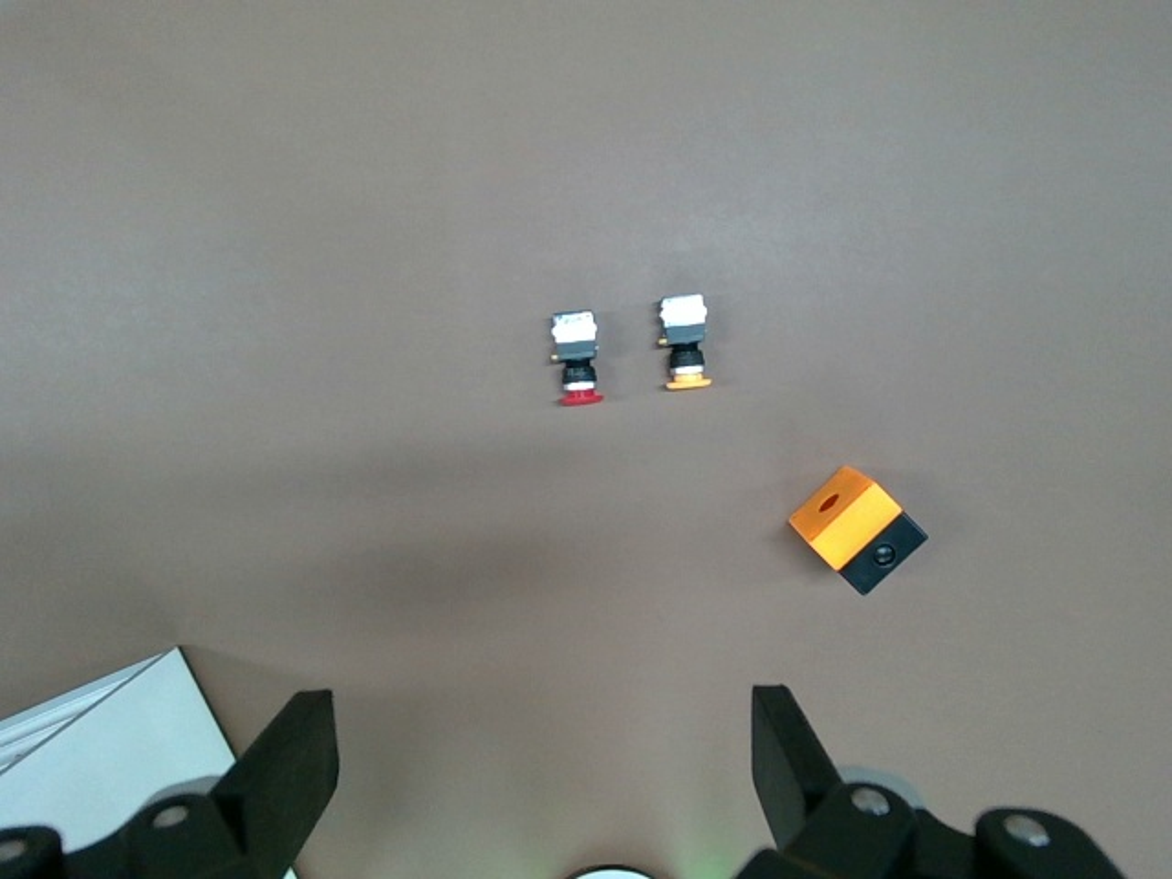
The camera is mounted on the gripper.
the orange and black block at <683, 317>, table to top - 1 inch
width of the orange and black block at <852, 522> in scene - 4 inches
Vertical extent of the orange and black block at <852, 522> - 3 inches
